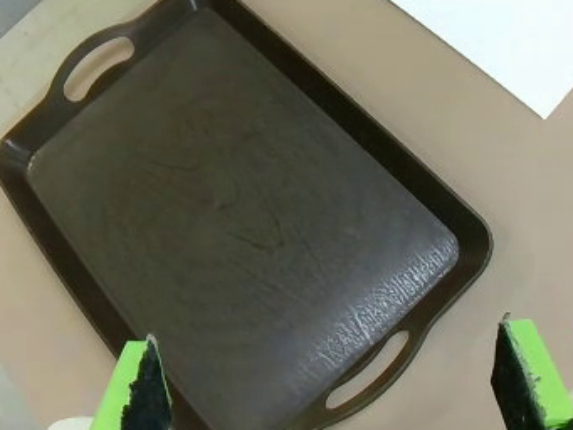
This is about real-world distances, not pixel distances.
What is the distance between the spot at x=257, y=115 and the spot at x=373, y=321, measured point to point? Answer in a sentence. Taking depth into account, the spot at x=257, y=115 and the spot at x=373, y=321 are 208 mm apart.
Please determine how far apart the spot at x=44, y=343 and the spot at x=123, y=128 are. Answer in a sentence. The distance from the spot at x=44, y=343 to the spot at x=123, y=128 is 214 mm.
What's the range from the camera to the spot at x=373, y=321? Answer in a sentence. Along the camera's viewing axis, the spot at x=373, y=321 is 479 mm out.
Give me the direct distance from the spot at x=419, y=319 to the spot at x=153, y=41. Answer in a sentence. The Euclidean distance from the spot at x=419, y=319 to the spot at x=153, y=41 measures 364 mm.
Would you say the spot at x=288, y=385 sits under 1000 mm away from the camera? yes
